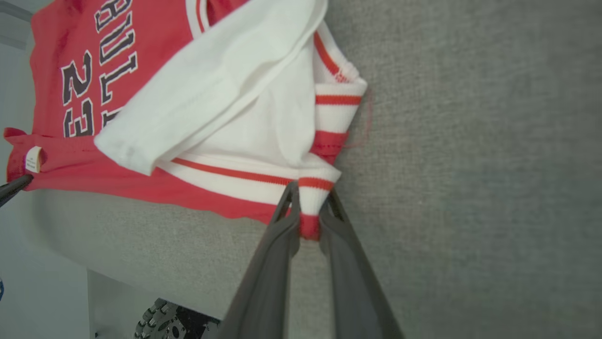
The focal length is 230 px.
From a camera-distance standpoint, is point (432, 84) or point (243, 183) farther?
point (243, 183)

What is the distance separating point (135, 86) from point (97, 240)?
0.17 m

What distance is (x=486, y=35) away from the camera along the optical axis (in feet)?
0.22

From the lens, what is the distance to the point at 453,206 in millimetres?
75

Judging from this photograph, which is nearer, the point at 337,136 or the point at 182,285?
the point at 337,136

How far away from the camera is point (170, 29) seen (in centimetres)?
13.3

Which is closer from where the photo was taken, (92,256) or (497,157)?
(497,157)

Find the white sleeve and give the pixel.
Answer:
(308,212)

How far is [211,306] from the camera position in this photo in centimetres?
15.3

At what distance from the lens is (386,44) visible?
8.0 centimetres

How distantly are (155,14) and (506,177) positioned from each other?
0.19 m

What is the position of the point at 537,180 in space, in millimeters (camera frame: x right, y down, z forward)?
(67, 4, 64)

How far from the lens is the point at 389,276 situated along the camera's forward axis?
0.09m

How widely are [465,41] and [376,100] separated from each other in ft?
0.10

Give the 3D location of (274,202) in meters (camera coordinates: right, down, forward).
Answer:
(-0.012, 0.016, 0.107)

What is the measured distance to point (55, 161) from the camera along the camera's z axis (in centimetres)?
22.0

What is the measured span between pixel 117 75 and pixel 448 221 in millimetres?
221

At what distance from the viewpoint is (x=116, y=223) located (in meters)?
0.20
